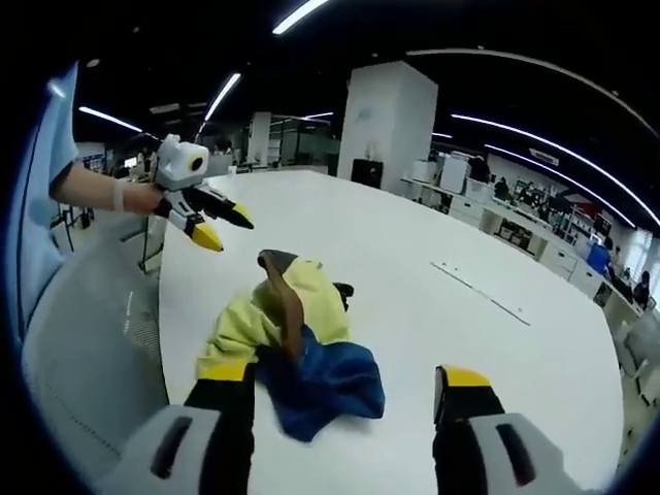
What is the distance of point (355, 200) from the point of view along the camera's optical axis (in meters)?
0.928

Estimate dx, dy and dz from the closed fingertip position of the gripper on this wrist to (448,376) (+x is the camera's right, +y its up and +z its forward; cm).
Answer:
(3.8, 0.3, -4.5)

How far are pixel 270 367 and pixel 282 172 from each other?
5.213ft

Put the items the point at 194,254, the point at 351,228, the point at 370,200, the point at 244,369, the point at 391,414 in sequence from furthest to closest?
1. the point at 370,200
2. the point at 351,228
3. the point at 194,254
4. the point at 391,414
5. the point at 244,369

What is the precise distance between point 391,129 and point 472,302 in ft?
9.004

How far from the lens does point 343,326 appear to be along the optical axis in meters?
0.229

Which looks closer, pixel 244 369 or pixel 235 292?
pixel 244 369

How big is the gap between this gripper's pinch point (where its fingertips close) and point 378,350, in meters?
0.154

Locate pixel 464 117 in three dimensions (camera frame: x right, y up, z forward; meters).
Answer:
(2.639, 3.144, 3.290)

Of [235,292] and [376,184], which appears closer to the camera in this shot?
[235,292]

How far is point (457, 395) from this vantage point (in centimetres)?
6.8

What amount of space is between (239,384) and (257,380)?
16.2 cm

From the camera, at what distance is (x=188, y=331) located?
24.3 centimetres

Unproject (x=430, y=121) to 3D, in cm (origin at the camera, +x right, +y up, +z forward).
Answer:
(145.5, 232.2, 275.1)

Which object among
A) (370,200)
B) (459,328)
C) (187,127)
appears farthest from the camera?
(187,127)

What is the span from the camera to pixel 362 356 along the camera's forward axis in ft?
0.654

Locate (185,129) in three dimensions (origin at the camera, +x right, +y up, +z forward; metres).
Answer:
(-3.970, 3.455, 3.685)

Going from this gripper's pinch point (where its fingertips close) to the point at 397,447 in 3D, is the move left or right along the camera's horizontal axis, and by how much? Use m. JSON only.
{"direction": "right", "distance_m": 0.045}

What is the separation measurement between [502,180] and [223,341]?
5.949m

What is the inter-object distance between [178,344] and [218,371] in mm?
216

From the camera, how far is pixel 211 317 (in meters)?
0.275

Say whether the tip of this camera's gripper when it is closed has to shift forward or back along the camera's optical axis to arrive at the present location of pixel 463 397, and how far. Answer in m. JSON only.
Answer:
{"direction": "back", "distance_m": 0.062}

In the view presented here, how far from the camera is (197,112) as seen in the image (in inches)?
143.65

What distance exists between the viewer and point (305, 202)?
82.5 centimetres

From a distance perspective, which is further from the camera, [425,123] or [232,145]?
[232,145]

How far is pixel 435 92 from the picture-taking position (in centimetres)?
253.2

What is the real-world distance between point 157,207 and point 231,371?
0.299 metres
